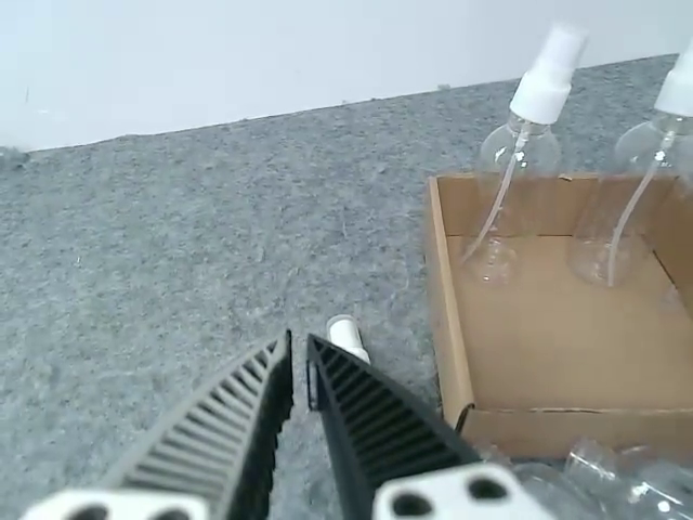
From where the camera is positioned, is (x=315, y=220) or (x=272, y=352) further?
(x=315, y=220)

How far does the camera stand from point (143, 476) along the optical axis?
0.262 ft

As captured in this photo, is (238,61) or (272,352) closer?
(272,352)

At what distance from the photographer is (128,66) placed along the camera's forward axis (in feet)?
1.326

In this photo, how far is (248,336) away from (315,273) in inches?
2.09

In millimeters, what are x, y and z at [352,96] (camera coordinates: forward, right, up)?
(472, 7, 162)

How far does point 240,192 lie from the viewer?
0.339 metres

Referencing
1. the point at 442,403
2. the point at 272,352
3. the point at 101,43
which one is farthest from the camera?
the point at 101,43

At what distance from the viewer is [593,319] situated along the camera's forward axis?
29.1cm

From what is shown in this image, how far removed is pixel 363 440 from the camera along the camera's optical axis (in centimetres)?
9.2

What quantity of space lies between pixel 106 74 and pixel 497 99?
33.4cm

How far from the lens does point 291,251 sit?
0.296m

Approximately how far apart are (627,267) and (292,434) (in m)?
0.231

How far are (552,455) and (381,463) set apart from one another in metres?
0.167

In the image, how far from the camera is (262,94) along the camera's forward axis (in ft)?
1.484

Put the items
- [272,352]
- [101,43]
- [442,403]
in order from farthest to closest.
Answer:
1. [101,43]
2. [442,403]
3. [272,352]

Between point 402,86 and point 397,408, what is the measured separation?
0.433m

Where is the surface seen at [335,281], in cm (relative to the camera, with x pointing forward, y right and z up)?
(28.1, -0.6, -1.0)

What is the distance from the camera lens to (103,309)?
0.278 metres

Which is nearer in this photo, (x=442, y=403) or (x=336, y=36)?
(x=442, y=403)

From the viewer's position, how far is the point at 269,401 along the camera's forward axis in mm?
101

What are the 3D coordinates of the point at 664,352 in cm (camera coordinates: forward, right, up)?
(27.3, 17.8, -4.9)

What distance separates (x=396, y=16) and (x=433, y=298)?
300 millimetres
